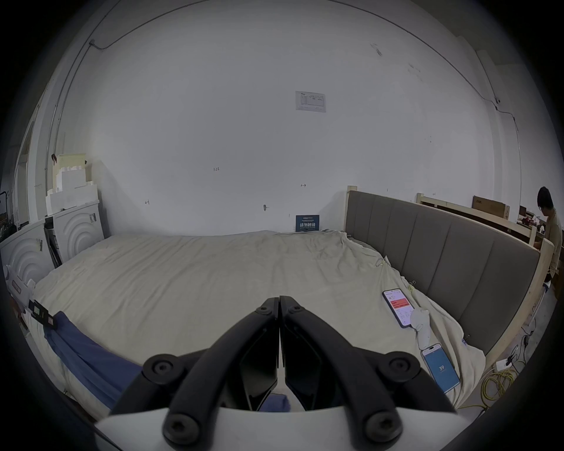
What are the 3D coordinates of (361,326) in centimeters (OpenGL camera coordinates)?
(21.8, -27.4, -37.1)

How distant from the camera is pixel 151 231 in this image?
1.13m

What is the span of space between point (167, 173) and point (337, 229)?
54.36 inches

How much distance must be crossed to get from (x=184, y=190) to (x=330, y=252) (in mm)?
1071

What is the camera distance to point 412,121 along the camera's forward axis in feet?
3.39

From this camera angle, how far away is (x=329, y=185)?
1160 millimetres

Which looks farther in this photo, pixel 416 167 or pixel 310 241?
pixel 416 167

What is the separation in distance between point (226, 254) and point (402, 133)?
5.489 feet

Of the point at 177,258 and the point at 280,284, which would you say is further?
the point at 177,258

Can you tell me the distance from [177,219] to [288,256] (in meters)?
0.92

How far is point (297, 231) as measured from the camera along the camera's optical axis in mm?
1145

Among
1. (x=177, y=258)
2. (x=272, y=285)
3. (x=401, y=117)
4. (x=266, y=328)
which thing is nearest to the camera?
(x=266, y=328)

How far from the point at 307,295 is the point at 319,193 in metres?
0.82

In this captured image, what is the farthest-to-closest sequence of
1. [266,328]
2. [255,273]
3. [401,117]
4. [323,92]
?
[401,117], [323,92], [255,273], [266,328]

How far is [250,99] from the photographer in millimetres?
939

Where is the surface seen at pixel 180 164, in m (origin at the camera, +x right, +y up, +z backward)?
(-0.743, 0.446, -1.020)

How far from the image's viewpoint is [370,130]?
105.7 cm

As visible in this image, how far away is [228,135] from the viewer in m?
1.00

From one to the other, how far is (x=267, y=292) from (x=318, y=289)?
174 millimetres

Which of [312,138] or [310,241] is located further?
[312,138]

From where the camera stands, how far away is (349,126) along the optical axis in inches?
41.14

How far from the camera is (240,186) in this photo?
1109 mm

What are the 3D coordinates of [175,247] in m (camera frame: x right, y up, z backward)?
(-0.645, -0.127, -0.874)
